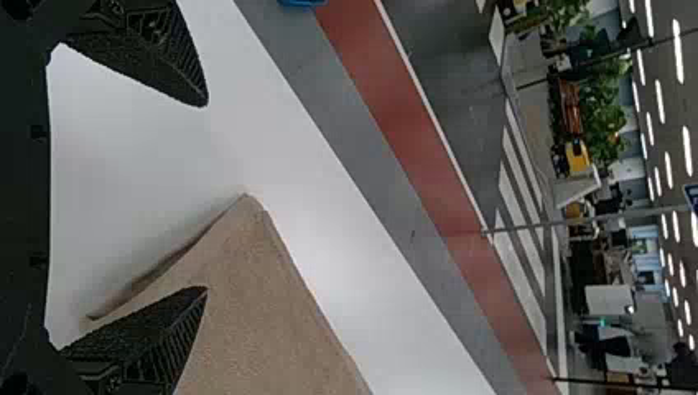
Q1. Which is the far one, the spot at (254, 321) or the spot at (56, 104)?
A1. spot at (254, 321)

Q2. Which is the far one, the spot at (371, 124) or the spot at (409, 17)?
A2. spot at (409, 17)

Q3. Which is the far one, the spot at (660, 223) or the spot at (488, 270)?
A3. spot at (660, 223)

